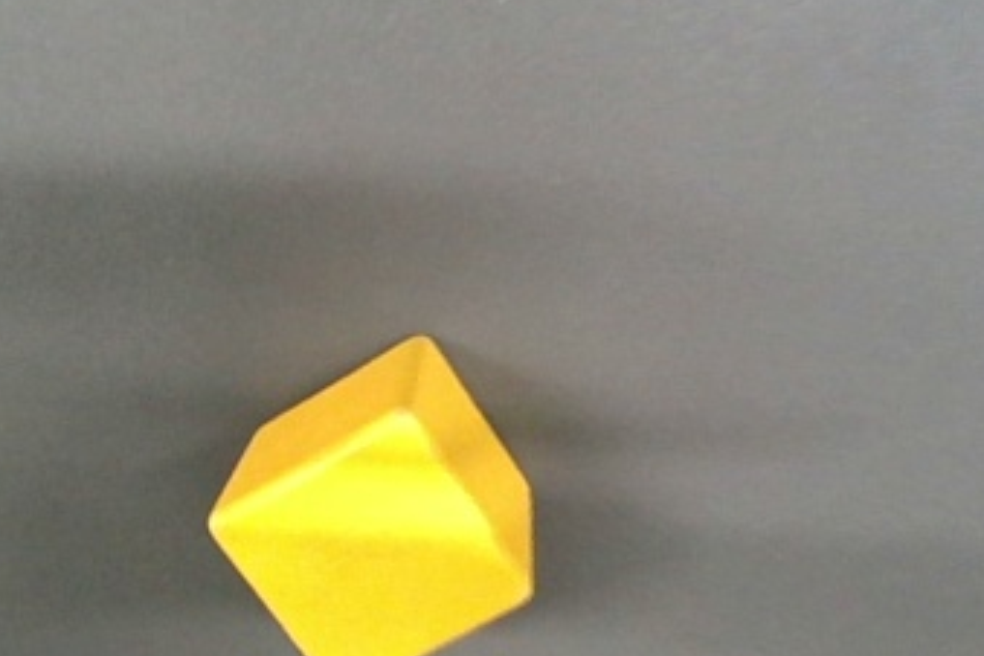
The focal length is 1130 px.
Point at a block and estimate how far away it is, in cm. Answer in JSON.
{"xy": [372, 555], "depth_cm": 22.8}
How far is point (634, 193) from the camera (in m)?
0.257
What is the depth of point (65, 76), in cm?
25.3
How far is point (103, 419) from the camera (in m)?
0.276
